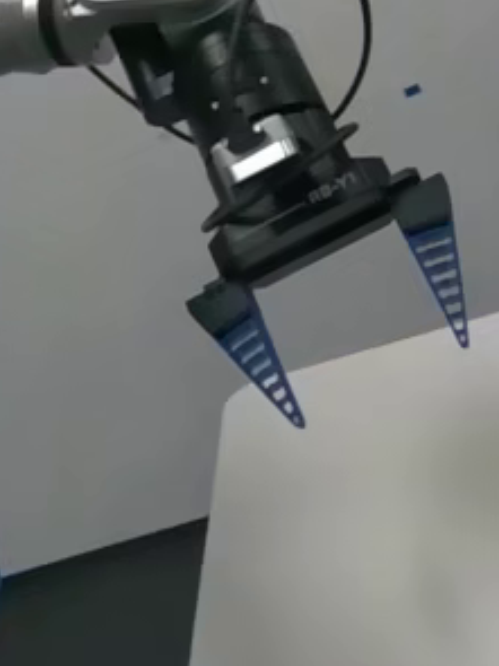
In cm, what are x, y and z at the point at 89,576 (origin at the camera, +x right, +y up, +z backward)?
(-35.8, -54.9, -207.5)

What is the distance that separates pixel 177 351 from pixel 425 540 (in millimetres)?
1242

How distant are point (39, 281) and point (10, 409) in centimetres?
30.4

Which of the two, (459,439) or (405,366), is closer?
(459,439)

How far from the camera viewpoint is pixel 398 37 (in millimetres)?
1653

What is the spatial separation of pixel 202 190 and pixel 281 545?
112.1 cm

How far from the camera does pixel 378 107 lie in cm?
170.9

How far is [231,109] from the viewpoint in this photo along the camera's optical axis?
532 millimetres

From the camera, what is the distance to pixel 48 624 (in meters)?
1.969

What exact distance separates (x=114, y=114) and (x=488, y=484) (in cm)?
119.6

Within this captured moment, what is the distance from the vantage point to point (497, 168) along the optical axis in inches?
69.31

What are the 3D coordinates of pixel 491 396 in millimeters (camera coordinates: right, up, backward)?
(232, -61, -840)

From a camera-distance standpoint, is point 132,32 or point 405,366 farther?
point 405,366

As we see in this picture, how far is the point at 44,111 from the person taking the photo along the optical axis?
168.7 centimetres

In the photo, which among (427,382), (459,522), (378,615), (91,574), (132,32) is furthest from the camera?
(91,574)

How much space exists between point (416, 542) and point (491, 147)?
1.233m

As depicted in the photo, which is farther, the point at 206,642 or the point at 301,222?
the point at 206,642

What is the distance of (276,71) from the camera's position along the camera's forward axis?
53.7 cm

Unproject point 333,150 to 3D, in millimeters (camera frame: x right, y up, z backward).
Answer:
(50, 108, -518)

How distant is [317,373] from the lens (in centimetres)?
99.2

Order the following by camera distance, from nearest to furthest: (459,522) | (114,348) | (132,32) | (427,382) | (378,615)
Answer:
(132,32) < (378,615) < (459,522) < (427,382) < (114,348)

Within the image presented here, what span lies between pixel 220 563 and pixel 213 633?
8.1 cm

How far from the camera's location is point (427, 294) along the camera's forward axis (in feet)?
6.144
